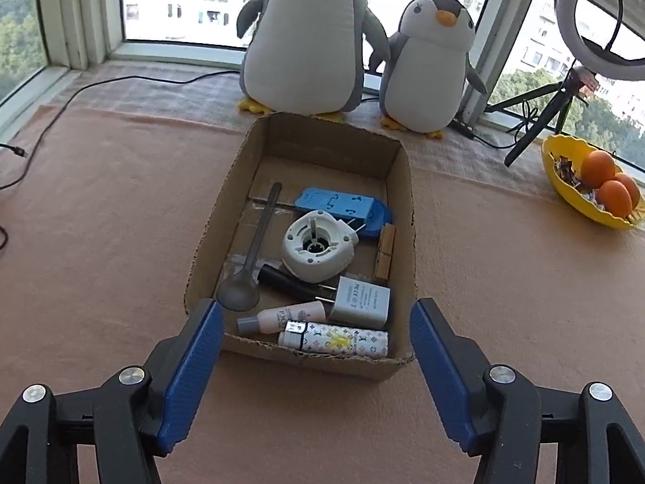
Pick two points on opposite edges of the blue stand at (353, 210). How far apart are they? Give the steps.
Physical size ≈ 9.2 cm
Edge pixels: (306, 188), (384, 225)
Size in pixels = √((384 − 306)² + (225 − 188)²) = 86 px
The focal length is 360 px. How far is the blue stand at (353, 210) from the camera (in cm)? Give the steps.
Depth = focal length × physical size ÷ size in pixels = 360 × 9.2 ÷ 86 = 38.5 cm
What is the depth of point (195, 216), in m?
0.356
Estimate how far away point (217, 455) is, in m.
0.213
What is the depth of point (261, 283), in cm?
31.0
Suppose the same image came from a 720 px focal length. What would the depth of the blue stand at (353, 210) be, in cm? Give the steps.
Depth = focal length × physical size ÷ size in pixels = 720 × 9.2 ÷ 86 = 77.0 cm
